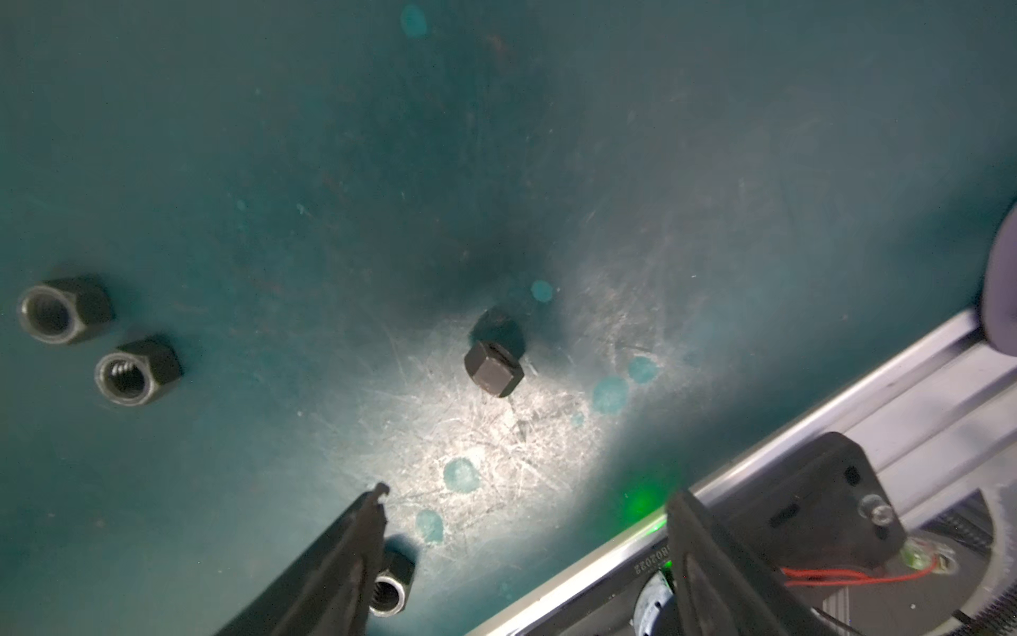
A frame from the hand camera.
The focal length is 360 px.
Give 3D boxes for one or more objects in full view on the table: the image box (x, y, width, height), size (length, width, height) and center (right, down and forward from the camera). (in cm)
metal hex nut: [464, 341, 60, 57]; [2.1, 1.3, 2.1]; [-0.6, 1.7, 14.4] cm

